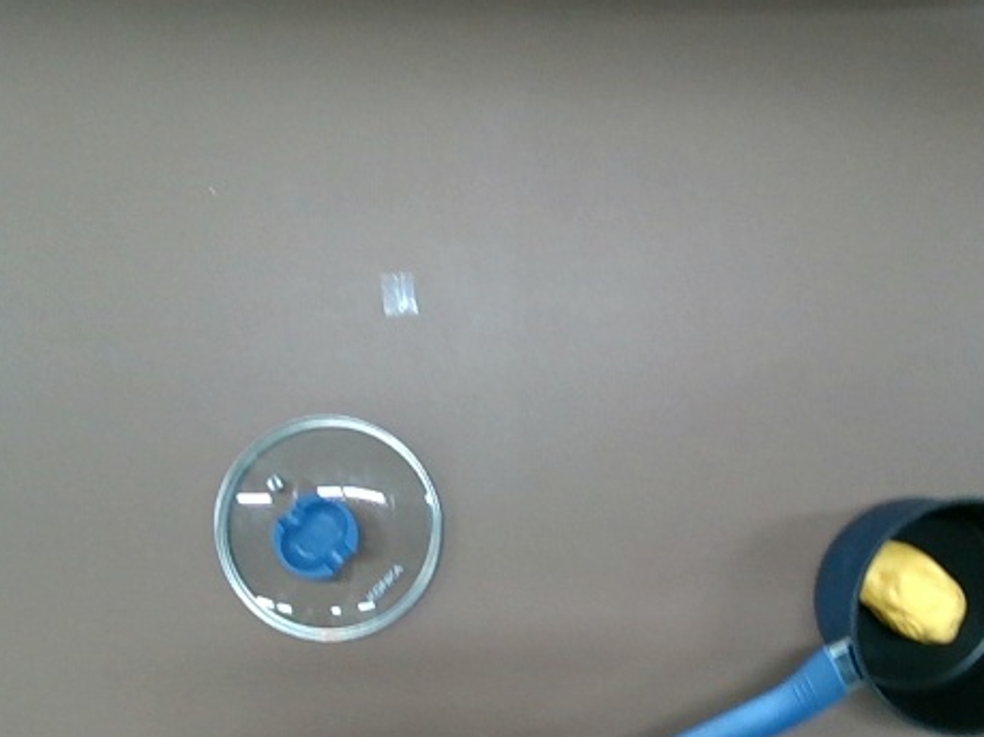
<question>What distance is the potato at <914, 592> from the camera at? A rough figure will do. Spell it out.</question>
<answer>Twenty-four inches</answer>
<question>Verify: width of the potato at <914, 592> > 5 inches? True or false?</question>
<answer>False</answer>
